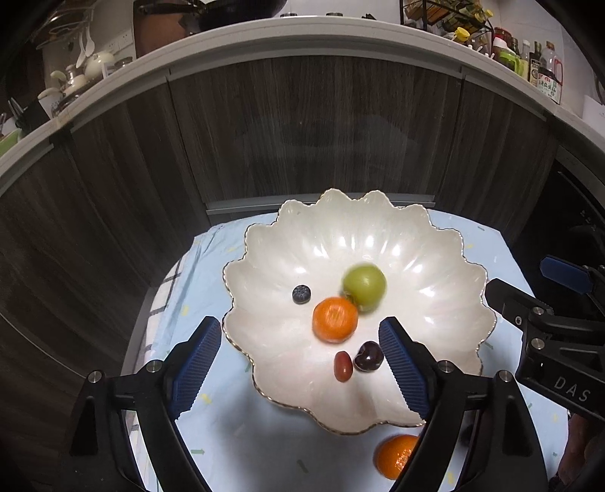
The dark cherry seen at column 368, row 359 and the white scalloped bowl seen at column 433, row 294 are 127 mm apart.
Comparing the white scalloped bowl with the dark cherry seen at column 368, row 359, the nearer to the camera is the dark cherry.
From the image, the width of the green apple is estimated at 43 mm.
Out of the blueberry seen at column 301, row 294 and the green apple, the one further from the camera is the blueberry.
